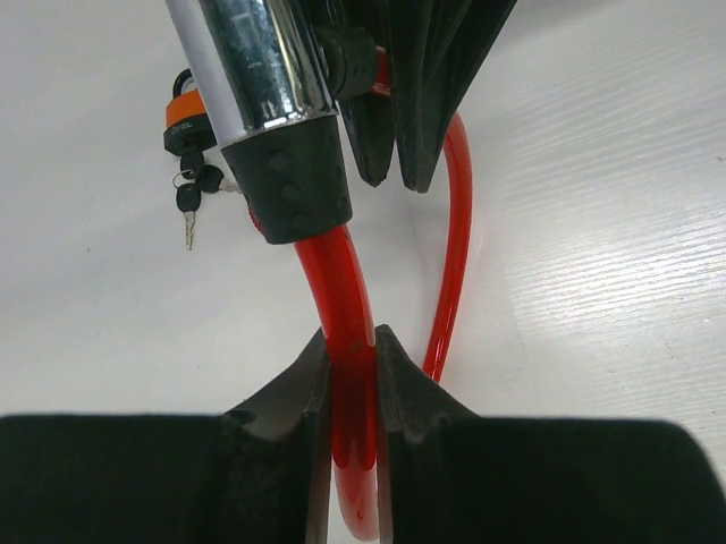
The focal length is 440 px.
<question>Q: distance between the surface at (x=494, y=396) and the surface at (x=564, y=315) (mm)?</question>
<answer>62 millimeters</answer>
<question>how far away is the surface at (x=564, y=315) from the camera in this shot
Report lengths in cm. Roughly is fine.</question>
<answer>25 centimeters</answer>
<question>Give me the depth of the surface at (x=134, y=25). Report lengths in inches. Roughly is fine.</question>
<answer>16 inches</answer>
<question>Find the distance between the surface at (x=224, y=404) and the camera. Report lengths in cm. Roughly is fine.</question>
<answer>33 centimeters</answer>
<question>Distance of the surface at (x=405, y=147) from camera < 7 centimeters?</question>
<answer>nope</answer>
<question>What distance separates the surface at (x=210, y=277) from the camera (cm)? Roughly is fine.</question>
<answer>34 centimeters</answer>
